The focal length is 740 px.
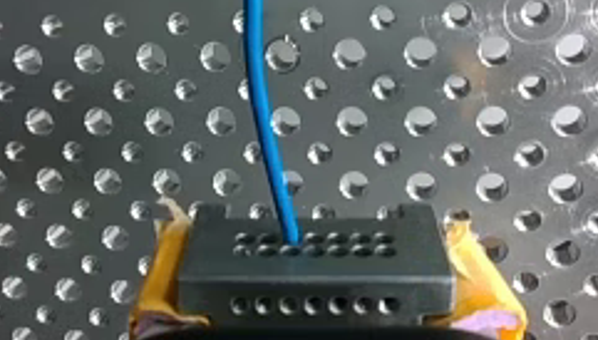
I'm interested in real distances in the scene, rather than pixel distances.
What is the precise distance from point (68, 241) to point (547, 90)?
0.160 m

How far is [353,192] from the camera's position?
22.8 cm

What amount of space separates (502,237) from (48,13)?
5.95 inches

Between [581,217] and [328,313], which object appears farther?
[581,217]

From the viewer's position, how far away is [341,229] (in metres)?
0.121

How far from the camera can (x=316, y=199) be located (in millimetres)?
229

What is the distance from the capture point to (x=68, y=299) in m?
0.261

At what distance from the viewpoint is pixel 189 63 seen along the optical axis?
8.71 inches

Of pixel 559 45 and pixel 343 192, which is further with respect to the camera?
pixel 343 192

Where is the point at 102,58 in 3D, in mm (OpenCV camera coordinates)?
(-60, -34, 226)

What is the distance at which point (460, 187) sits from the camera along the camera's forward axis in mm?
219

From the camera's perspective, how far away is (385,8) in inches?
8.07

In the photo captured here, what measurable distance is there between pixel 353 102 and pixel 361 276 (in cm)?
11.3

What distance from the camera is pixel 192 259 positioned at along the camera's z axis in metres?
0.115

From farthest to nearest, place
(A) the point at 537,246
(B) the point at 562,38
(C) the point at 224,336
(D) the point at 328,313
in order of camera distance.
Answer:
1. (A) the point at 537,246
2. (B) the point at 562,38
3. (D) the point at 328,313
4. (C) the point at 224,336

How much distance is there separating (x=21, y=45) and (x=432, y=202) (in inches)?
5.29

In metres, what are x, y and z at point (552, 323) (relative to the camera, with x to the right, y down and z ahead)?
(0.077, 0.047, 0.229)

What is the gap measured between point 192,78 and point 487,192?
94 mm

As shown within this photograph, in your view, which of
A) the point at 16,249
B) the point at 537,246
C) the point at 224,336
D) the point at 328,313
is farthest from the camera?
the point at 16,249

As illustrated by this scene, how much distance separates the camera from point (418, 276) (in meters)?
0.108

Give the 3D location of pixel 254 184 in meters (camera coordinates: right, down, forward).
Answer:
(-0.014, 0.005, 0.231)

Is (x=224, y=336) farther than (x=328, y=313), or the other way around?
(x=328, y=313)

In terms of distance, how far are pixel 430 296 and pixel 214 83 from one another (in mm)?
129
